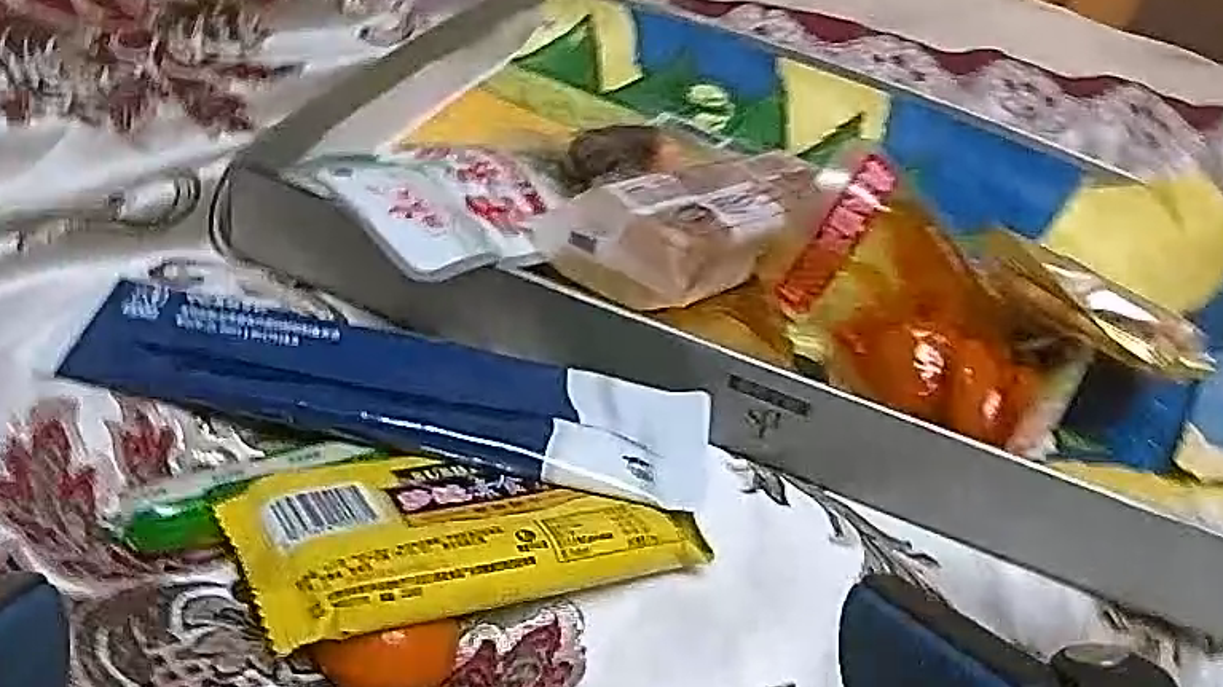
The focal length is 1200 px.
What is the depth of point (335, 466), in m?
0.283
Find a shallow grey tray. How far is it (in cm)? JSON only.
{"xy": [1153, 561], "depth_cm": 28.3}
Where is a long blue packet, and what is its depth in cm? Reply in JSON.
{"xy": [585, 432], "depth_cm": 28.8}
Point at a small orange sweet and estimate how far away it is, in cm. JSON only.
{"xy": [408, 662], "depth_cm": 25.0}
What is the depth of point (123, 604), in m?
0.264
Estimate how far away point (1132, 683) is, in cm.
8.1
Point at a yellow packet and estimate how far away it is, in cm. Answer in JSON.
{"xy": [364, 547], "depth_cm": 25.3}
